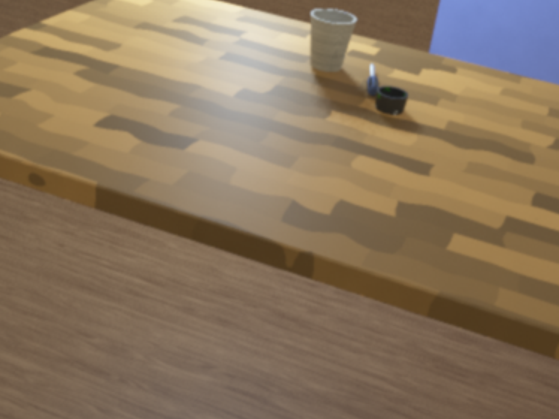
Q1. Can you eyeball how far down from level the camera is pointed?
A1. 31°

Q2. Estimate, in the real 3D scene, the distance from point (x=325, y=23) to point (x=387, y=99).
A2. 6 inches

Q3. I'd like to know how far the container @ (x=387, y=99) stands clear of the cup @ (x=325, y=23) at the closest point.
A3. 4 inches

